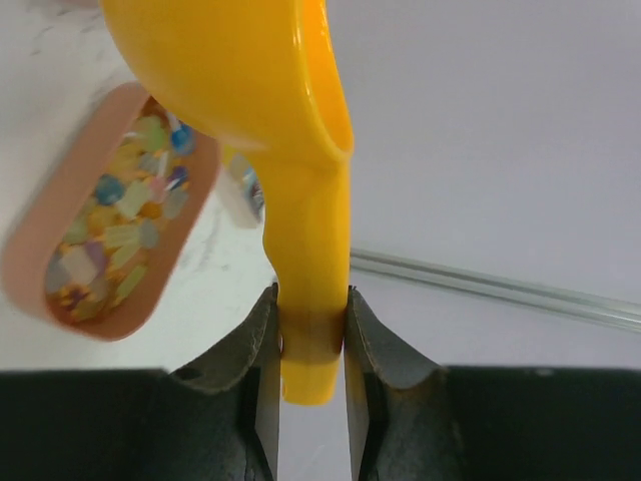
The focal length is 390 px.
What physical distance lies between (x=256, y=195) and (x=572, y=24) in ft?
1.124

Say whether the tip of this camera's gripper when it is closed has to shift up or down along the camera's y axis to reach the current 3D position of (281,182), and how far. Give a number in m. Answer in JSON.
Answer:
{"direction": "up", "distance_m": 0.036}

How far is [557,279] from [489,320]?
11.2 cm

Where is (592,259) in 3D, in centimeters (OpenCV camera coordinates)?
(36.0, 2.3, 51.0)

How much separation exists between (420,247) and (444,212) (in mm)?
84

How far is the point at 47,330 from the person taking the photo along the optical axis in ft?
0.883

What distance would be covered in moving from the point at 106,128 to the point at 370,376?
0.259m

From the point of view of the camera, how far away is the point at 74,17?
0.249 m

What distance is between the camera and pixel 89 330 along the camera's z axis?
26.8 cm

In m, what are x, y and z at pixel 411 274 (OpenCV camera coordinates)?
(0.148, 0.052, 0.630)

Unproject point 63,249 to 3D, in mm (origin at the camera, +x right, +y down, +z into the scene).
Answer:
(-165, 5, 250)

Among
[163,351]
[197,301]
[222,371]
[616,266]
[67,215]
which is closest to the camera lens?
[222,371]

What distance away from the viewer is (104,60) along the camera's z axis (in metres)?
0.274

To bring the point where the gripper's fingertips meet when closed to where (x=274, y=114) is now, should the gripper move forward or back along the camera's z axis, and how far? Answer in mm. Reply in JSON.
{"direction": "back", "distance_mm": 66}

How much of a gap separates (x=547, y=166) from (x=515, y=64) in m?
0.128

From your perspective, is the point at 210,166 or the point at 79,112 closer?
the point at 79,112

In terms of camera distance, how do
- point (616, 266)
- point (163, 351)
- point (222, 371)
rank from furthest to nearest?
point (616, 266) > point (163, 351) > point (222, 371)

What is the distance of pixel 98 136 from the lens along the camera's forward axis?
254 millimetres

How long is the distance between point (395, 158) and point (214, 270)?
10.50 inches

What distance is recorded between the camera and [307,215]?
10.6cm

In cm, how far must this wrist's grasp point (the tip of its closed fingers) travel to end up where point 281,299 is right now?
3.1

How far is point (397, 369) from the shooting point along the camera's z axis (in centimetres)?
7.2

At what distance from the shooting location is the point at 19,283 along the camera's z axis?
22.4cm

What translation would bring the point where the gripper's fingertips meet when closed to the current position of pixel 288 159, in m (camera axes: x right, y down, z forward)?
(-0.005, -0.041, -0.053)

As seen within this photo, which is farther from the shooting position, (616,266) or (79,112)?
(616,266)

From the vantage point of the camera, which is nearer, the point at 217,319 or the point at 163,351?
the point at 163,351

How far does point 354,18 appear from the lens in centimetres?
40.2
